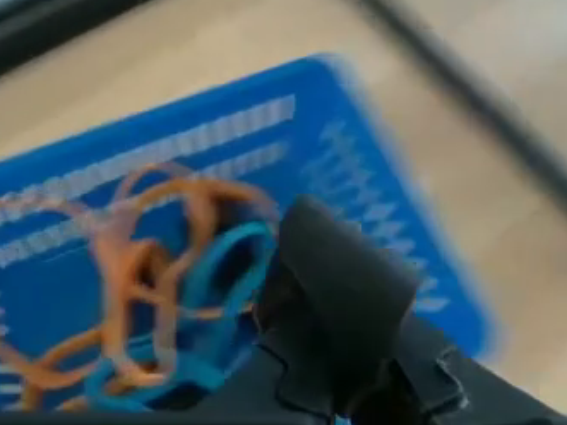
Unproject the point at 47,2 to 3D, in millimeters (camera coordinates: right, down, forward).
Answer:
(-107, -95, 248)

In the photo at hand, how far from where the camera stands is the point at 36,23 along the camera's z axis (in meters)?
0.244

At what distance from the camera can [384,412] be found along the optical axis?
0.072 meters

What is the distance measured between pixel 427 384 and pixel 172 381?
0.123m

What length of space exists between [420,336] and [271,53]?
0.689 feet

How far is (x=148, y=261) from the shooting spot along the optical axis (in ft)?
0.632

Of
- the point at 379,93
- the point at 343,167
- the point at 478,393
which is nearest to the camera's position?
the point at 478,393

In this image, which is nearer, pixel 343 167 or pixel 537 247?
pixel 343 167

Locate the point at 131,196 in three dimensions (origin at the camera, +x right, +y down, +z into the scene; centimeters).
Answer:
(-5.5, -0.6, 19.9)

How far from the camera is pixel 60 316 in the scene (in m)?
0.205

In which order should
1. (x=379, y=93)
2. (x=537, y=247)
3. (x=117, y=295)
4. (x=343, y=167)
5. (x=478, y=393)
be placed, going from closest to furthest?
(x=478, y=393) → (x=117, y=295) → (x=343, y=167) → (x=537, y=247) → (x=379, y=93)

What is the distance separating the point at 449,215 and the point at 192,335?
0.122 meters

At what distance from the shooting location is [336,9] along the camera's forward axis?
0.914ft

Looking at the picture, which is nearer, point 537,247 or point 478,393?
point 478,393

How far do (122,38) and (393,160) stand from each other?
15.3 cm

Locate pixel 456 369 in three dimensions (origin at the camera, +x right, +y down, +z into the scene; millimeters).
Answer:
(21, 19, 69)

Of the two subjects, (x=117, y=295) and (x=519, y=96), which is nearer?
(x=117, y=295)

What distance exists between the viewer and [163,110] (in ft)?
0.596

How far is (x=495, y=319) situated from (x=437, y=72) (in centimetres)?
12.0

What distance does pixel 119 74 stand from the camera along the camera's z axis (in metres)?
0.253

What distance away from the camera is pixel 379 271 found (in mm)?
80

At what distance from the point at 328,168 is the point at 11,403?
0.442 feet

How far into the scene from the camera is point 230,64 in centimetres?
26.1
